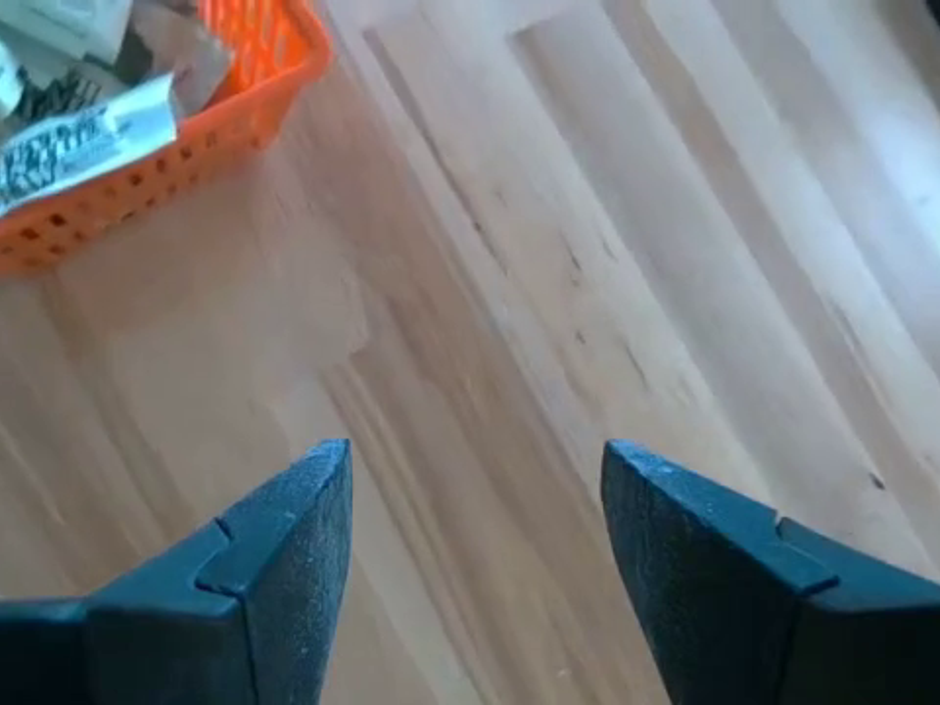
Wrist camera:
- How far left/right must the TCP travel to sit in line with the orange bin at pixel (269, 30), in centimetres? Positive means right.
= -5.2
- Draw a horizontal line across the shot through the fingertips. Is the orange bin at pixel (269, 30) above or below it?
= above
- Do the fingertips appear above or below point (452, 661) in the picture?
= above
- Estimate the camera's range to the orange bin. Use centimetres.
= 16.7
